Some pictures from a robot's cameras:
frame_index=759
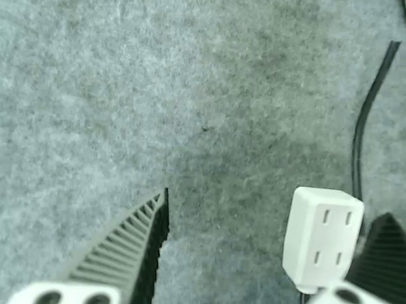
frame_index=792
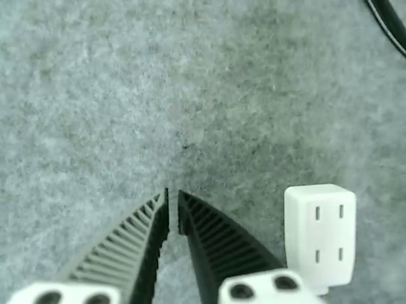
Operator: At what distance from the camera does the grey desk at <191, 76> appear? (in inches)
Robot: I'd say 6 in.
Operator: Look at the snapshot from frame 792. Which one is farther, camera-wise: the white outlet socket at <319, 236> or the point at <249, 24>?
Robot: The point at <249, 24> sits farther back.
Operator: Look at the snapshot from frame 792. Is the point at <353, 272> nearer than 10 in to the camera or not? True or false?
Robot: true
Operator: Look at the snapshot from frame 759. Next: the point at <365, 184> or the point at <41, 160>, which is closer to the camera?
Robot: It's the point at <41, 160>.
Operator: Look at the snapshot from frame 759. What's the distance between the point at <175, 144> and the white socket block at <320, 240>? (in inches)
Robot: Somewhere around 3 in.
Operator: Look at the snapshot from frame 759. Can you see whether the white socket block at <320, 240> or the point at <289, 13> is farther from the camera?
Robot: The point at <289, 13> is the more distant one.
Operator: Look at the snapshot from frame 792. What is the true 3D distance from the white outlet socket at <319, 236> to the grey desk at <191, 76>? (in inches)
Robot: Approximately 4 in.
